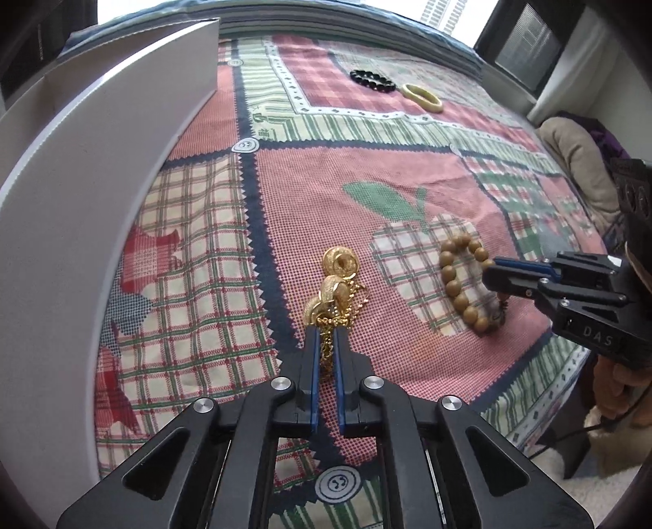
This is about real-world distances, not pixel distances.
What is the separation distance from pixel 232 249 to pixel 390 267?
0.328 ft

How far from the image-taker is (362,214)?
0.18 m

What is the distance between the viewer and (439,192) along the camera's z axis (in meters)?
0.21

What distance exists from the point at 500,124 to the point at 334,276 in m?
0.59

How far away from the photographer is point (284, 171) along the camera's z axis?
0.587 feet

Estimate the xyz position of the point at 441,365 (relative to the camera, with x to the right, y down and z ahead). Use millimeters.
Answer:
(72, 59, 134)

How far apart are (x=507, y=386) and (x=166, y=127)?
12.85 inches

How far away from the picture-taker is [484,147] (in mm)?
292

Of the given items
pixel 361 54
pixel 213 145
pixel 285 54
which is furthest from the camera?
pixel 361 54

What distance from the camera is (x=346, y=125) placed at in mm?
227

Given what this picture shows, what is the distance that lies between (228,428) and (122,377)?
0.282ft

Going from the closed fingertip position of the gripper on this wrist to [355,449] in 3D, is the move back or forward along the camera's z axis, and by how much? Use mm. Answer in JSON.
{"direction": "back", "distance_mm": 30}

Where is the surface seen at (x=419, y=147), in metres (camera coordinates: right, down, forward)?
(0.105, -0.134, 0.239)

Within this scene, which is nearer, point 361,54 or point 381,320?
point 381,320

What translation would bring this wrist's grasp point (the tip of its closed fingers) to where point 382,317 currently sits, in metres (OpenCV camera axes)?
(0.034, -0.007, 0.013)

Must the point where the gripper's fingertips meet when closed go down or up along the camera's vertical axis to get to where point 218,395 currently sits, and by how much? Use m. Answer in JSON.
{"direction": "down", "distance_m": 0.026}

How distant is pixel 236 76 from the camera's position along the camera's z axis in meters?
0.25

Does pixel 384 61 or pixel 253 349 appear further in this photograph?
pixel 384 61

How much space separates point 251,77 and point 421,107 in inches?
9.88

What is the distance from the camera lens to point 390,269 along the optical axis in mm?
159

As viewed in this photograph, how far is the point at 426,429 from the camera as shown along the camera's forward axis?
6.3 centimetres

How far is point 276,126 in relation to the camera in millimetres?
203

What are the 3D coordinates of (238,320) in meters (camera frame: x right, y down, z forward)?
(-0.044, 0.027, 0.123)

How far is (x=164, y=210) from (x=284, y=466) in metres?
0.17

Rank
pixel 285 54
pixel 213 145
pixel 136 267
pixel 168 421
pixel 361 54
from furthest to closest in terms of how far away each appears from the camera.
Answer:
pixel 361 54, pixel 285 54, pixel 213 145, pixel 136 267, pixel 168 421

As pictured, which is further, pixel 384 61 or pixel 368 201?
pixel 384 61

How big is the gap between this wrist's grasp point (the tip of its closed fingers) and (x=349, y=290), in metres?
0.03
